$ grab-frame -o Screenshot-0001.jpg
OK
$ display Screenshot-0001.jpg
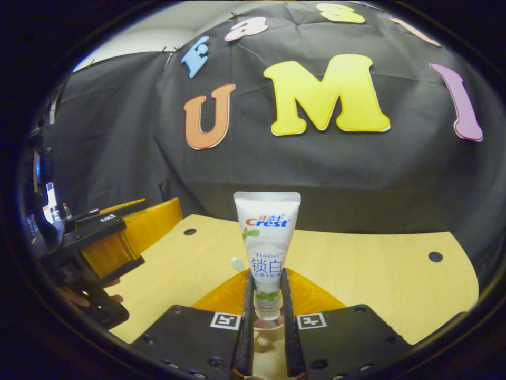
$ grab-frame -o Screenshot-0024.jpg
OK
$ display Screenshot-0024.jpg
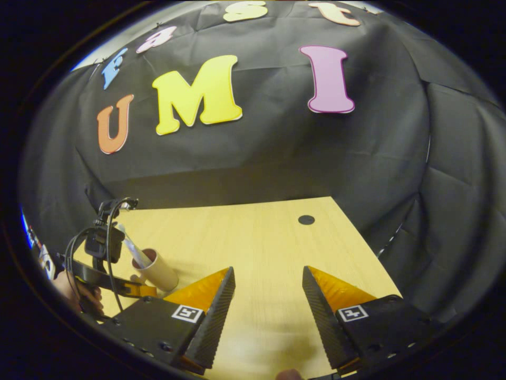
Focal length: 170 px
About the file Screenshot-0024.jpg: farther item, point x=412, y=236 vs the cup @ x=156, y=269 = Point x=412, y=236.
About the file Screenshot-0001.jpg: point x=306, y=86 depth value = 41 centimetres.
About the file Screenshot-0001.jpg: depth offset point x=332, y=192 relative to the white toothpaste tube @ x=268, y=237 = 38 centimetres.
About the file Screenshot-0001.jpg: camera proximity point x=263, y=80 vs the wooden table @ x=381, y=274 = The wooden table @ x=381, y=274.
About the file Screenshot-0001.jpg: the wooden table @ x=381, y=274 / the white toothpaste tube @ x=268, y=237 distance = 33 centimetres.
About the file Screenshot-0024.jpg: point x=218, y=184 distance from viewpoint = 62 centimetres.
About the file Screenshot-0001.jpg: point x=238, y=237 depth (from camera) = 53 centimetres.
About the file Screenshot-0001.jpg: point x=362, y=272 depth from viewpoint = 27 centimetres.
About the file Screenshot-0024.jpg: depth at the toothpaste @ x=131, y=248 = 26 centimetres.
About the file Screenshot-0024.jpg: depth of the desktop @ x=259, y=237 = 46 centimetres.
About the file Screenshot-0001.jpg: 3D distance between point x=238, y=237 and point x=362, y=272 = 38 centimetres.
